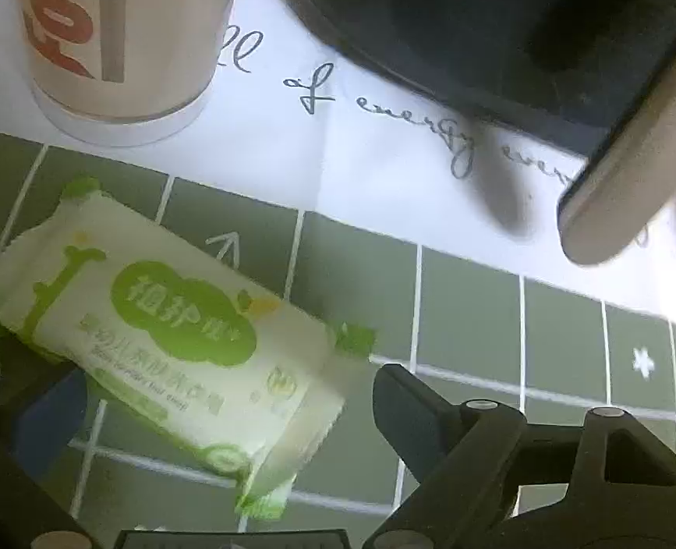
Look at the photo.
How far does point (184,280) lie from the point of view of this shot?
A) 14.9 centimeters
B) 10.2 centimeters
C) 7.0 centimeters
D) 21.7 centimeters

A

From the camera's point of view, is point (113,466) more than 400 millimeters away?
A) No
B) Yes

A

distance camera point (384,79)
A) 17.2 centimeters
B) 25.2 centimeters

B

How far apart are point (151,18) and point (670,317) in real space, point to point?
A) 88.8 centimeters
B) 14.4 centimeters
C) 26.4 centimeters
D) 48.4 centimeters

C

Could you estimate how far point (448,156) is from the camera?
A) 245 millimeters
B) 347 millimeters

A

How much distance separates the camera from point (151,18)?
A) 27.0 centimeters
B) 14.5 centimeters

B

